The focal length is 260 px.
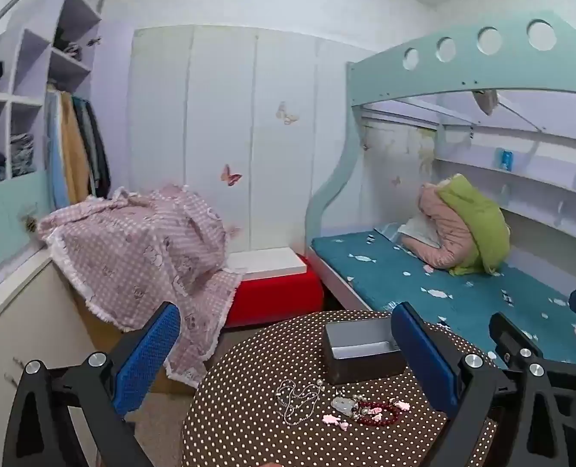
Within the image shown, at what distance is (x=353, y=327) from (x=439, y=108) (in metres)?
1.537

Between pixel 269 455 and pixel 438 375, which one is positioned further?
pixel 269 455

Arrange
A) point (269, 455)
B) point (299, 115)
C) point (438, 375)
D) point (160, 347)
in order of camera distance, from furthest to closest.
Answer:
point (299, 115), point (269, 455), point (160, 347), point (438, 375)

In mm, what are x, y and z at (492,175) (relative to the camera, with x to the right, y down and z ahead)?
(1422, -400, 1388)

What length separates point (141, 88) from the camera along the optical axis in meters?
1.178

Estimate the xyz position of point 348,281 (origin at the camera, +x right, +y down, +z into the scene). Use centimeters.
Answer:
(30.9, 24.1, 129.9)

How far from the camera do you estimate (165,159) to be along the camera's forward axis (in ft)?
4.489

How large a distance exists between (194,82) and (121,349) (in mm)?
1584

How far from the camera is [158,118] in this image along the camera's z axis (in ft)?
4.191

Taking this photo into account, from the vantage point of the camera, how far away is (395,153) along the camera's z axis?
1798 millimetres

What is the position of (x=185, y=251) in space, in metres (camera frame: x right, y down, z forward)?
(-0.399, 0.073, 0.976)

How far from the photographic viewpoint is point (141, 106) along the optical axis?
121.5cm

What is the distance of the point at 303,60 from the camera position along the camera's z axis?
1.406 m

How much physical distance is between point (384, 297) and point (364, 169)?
3.241 ft

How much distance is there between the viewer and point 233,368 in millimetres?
415

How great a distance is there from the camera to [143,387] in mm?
72

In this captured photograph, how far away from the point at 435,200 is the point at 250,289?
3.967 ft

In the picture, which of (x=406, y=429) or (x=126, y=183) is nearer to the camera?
(x=406, y=429)

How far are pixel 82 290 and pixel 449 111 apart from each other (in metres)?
2.148

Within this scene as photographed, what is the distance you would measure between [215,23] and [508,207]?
2.165 meters

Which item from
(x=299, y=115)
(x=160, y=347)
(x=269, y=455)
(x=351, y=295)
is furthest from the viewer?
(x=299, y=115)

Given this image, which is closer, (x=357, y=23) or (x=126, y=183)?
(x=126, y=183)

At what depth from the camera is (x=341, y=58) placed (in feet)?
4.791
